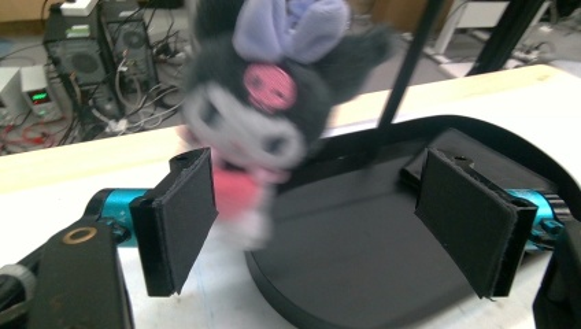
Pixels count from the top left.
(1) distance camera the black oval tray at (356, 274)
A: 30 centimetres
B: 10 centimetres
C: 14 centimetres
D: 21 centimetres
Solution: D
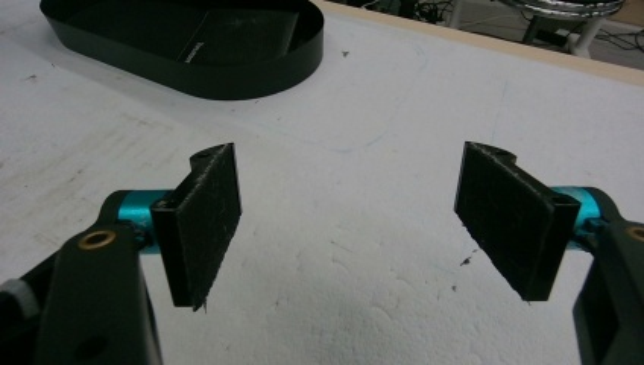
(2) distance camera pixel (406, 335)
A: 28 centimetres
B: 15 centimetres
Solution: B
